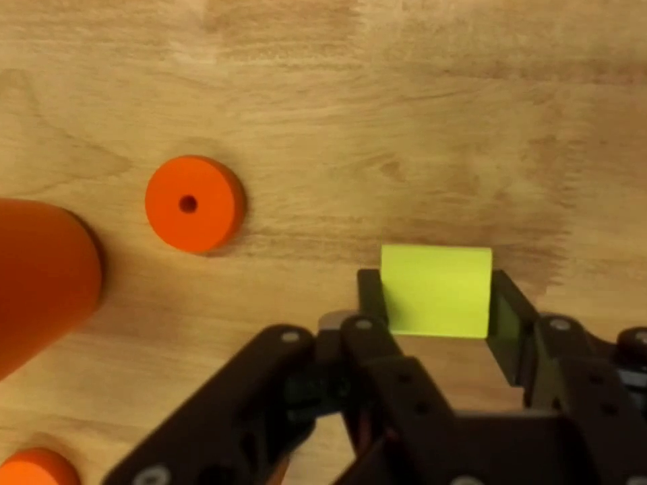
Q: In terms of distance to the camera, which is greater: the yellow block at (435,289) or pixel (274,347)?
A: the yellow block at (435,289)
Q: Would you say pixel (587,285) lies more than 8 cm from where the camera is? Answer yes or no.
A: yes
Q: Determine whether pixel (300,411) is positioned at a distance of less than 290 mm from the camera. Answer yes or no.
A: yes
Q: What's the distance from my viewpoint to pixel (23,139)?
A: roughly 20.6 cm
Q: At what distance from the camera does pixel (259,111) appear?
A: roughly 18.8 cm
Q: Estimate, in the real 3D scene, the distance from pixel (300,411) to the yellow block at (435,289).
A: roughly 6.0 cm
